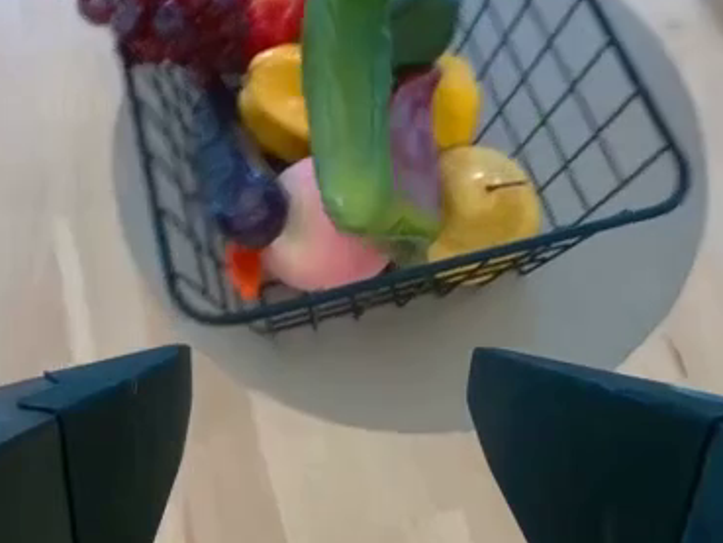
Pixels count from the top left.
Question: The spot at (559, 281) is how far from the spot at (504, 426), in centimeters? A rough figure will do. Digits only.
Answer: 30

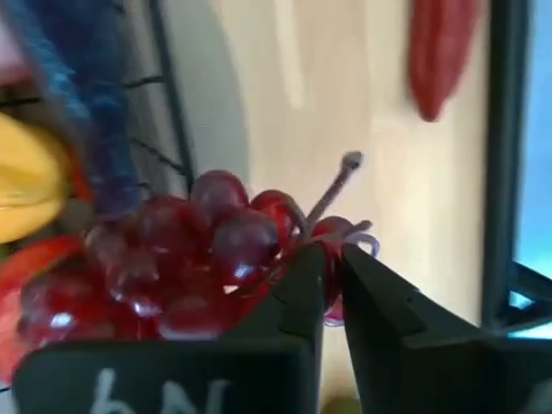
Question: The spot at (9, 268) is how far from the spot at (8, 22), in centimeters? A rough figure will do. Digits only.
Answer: 11

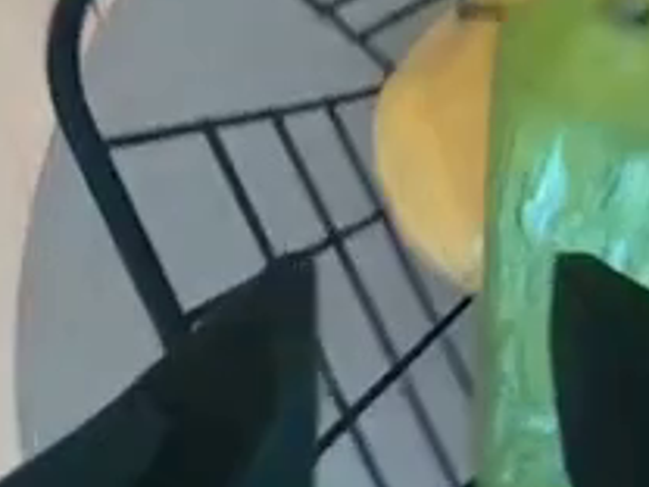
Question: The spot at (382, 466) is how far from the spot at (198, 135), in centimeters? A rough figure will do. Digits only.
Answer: 10

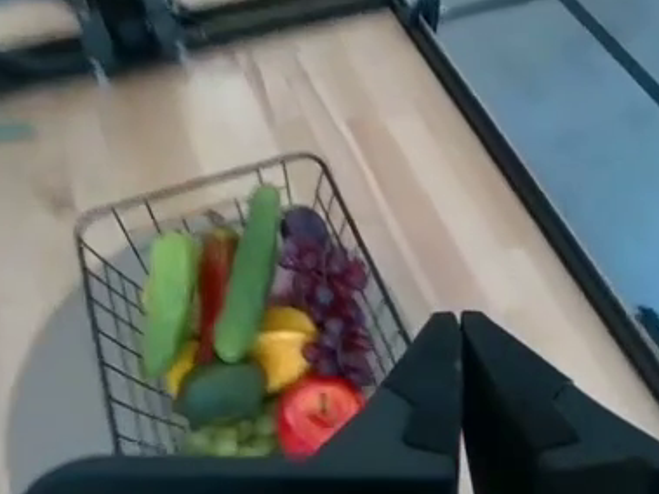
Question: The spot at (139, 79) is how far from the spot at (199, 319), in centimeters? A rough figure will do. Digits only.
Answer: 41

